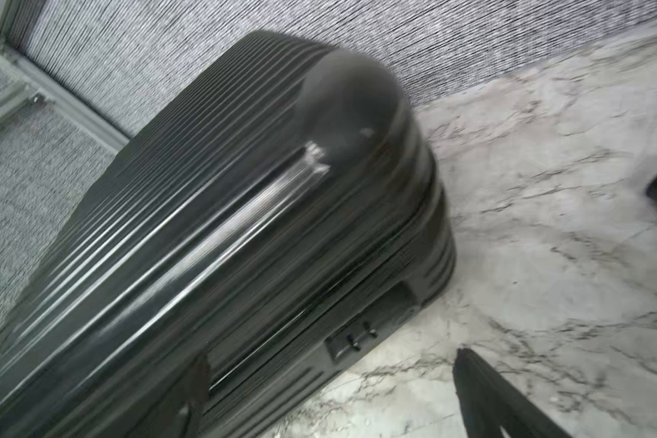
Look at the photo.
On which side, left or right, of the fingers is the suitcase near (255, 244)?
[A] left [B] right
=> [A]
how about the suitcase, up or down from the tool axis in the gripper cam?
[A] up [B] down
=> [A]
How far past the fingertips, in the pointing direction, is the suitcase?
[A] 73 mm [B] 46 mm [C] 29 mm
=> [B]
